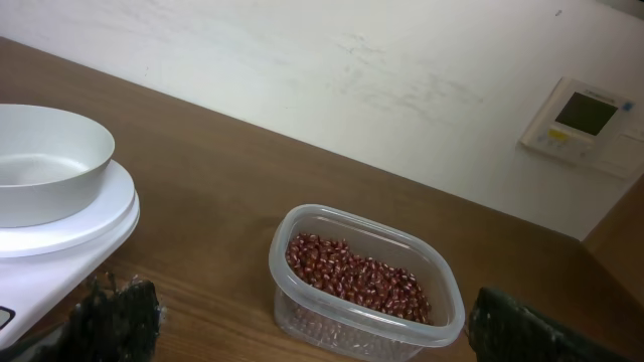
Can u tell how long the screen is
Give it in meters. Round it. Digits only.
0.08

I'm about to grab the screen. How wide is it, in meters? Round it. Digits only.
0.05

